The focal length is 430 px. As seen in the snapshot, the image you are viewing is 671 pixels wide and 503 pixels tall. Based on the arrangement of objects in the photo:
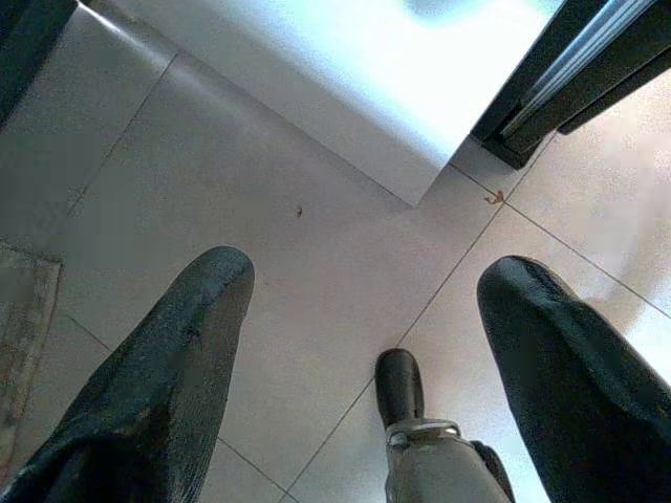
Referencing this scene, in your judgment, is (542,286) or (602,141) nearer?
(542,286)

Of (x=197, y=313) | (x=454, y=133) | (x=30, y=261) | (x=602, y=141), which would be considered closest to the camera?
(x=197, y=313)

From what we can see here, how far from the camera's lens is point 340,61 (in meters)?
0.282

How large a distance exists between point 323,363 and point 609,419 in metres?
0.628

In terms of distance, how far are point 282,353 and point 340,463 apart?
0.190 meters

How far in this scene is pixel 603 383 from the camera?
2.42 inches

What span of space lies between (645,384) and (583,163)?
0.689 meters

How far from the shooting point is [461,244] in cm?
65.0

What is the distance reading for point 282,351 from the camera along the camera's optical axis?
676 millimetres

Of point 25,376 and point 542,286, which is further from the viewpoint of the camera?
point 25,376

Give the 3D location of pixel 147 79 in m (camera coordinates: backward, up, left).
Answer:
(-0.743, 0.303, 0.336)

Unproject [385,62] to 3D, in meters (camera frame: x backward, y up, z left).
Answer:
(-0.239, 0.106, -0.026)

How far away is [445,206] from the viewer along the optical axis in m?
0.661

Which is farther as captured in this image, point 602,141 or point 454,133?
point 602,141

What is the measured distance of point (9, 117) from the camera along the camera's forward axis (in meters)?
0.792

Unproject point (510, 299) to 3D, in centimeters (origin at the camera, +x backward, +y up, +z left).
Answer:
(-8.9, -1.0, -3.6)

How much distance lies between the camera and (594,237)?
2.078 feet

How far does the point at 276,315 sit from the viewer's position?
0.680m

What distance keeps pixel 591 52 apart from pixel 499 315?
14.55 inches

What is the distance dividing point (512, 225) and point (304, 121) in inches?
13.69

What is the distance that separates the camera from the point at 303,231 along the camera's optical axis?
2.234ft

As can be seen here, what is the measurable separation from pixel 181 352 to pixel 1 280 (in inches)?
35.88

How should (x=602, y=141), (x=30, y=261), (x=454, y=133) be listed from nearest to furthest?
(x=454, y=133) < (x=602, y=141) < (x=30, y=261)
